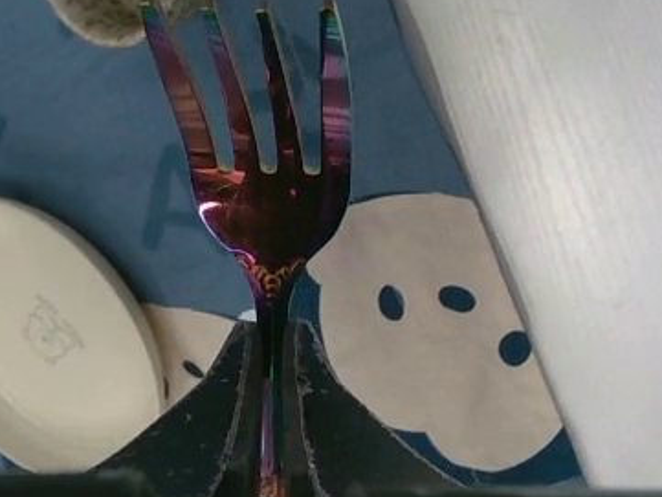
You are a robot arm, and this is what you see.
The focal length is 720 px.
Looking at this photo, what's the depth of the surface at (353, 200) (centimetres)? The surface at (353, 200) sits about 31.7 cm away.
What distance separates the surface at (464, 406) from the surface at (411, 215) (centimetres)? That's roughly 9.5 cm.
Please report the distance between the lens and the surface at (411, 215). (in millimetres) Roughly 311 mm.
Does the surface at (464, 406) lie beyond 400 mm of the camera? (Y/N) N
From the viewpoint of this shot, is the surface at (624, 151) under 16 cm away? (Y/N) N
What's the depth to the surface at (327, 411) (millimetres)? The surface at (327, 411) sits about 95 mm away.
